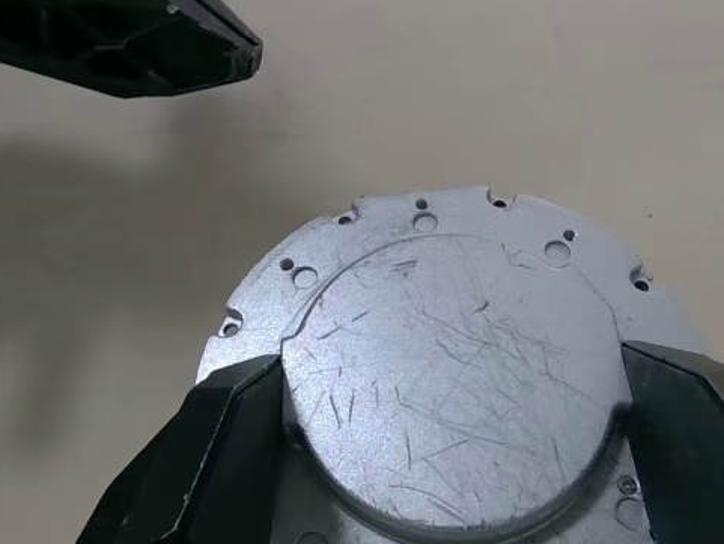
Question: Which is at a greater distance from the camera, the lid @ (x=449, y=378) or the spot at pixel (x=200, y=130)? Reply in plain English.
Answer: From the camera's viewpoint, the farther of the lid @ (x=449, y=378) and the spot at pixel (x=200, y=130) is the spot at pixel (x=200, y=130).

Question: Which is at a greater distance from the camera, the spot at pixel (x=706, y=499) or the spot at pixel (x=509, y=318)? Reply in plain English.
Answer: From the camera's viewpoint, the farther of the spot at pixel (x=706, y=499) and the spot at pixel (x=509, y=318) is the spot at pixel (x=509, y=318).

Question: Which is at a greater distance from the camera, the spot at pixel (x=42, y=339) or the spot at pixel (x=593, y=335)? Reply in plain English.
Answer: From the camera's viewpoint, the farther of the spot at pixel (x=42, y=339) and the spot at pixel (x=593, y=335) is the spot at pixel (x=42, y=339).

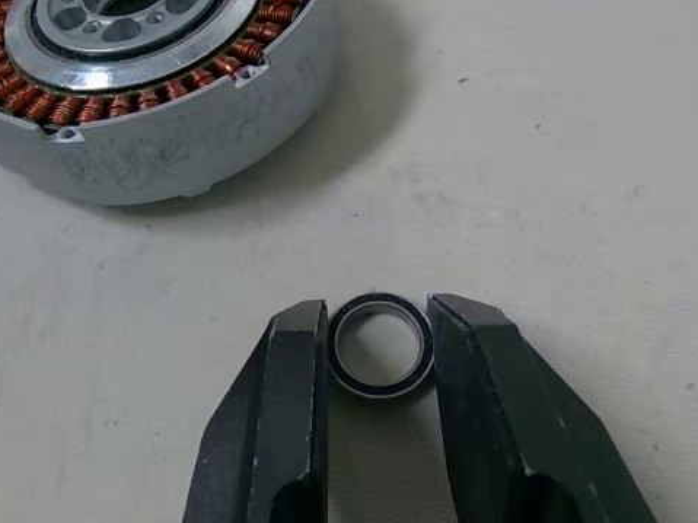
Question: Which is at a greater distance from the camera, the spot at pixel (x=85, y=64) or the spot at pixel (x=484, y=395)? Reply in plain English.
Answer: From the camera's viewpoint, the farther of the spot at pixel (x=85, y=64) and the spot at pixel (x=484, y=395) is the spot at pixel (x=85, y=64).

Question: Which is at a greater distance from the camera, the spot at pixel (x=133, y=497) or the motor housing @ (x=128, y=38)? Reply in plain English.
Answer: From the camera's viewpoint, the farther of the spot at pixel (x=133, y=497) and the motor housing @ (x=128, y=38) is the motor housing @ (x=128, y=38).

